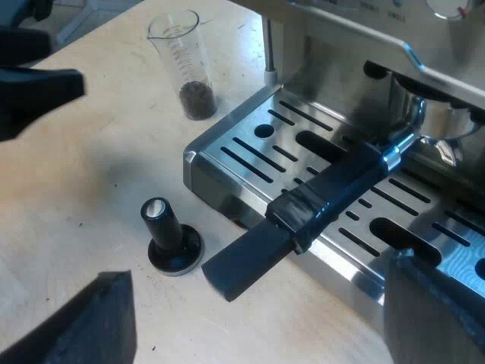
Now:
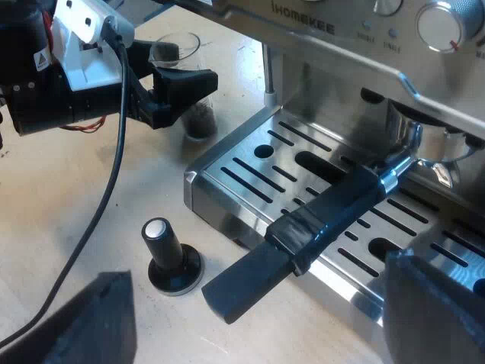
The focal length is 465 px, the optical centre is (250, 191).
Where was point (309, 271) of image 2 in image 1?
[310, 250]
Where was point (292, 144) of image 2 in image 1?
[293, 124]
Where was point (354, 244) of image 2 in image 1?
[355, 224]
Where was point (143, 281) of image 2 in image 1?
[143, 262]
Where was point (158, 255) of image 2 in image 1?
[158, 235]
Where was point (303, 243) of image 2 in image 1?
[304, 221]
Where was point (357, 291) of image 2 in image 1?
[358, 270]
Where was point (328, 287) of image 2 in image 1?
[328, 266]
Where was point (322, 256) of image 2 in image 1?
[322, 235]
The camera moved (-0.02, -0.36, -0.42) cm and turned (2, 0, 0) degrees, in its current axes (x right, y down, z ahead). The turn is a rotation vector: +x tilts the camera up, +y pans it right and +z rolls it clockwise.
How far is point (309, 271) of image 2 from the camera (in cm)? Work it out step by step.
Same point in image 1: (310, 250)
Lens distortion: small
Corrected for the turn = (310, 250) rotated by (-2, 0, 0) degrees = (310, 267)
Parallax in y = 267 - 271 = -4 px, too small to triangulate
Depth by eye: about 35.9 cm
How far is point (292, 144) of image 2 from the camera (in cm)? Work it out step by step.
Same point in image 1: (293, 124)
Lens distortion: small
Corrected for the turn = (293, 124) rotated by (-2, 0, 0) degrees = (293, 140)
Parallax in y = 140 - 144 = -4 px, too small to triangulate
Depth by eye: about 44.4 cm
